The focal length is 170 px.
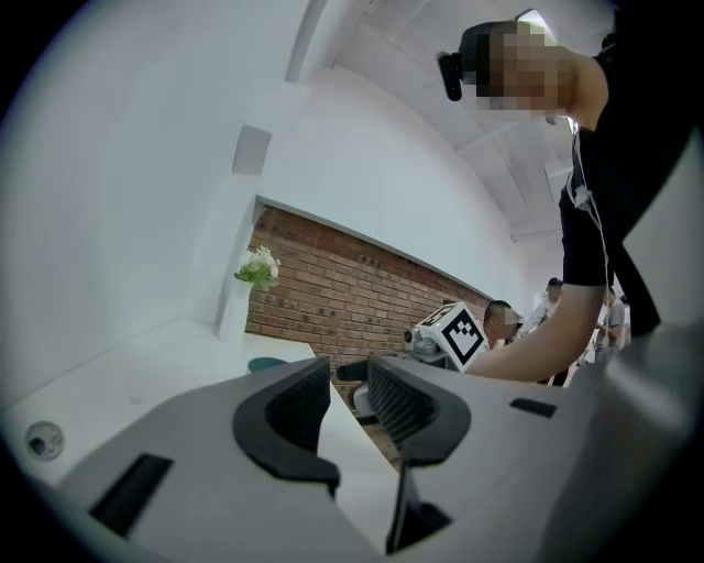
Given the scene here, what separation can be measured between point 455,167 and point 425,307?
1663 millimetres

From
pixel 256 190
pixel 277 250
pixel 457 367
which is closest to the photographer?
pixel 457 367

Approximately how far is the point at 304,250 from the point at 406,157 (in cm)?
113.7

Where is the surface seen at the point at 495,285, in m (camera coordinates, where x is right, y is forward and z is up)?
(2.027, 1.916, -0.062)

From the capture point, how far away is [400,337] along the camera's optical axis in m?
1.278

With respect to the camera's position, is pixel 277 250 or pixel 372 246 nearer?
pixel 277 250

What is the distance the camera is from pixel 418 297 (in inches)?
53.89

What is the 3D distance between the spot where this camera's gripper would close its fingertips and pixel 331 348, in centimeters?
100.1

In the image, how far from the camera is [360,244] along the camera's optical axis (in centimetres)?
112.0

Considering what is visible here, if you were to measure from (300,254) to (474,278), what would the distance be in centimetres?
178.0

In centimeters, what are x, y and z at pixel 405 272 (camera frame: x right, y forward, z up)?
(43.2, 130.2, 7.2)

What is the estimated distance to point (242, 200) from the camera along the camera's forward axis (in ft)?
2.100

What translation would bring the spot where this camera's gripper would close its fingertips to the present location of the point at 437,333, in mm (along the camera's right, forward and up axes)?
(87, 58, -5)

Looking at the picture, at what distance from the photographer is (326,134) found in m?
0.858

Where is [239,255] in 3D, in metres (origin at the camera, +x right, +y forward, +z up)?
(-0.569, 0.742, 0.128)

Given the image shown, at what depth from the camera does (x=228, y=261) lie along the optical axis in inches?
24.52

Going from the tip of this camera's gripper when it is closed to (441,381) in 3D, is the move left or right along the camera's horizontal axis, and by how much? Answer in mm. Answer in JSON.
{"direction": "right", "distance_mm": 38}

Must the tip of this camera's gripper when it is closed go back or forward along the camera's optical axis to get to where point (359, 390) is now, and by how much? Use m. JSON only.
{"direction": "forward", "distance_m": 0.033}

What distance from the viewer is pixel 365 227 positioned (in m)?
0.983

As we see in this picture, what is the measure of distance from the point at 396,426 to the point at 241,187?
3.070 ft

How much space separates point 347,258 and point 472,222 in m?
1.599

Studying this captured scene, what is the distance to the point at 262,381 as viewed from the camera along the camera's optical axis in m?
0.071

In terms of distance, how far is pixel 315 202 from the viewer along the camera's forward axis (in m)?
0.847

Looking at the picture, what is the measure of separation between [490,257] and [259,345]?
2.583m

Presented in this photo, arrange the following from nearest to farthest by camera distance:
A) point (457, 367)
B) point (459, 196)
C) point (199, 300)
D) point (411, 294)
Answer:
point (457, 367) < point (199, 300) < point (411, 294) < point (459, 196)

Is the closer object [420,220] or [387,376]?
[387,376]

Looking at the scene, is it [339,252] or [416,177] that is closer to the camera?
[339,252]
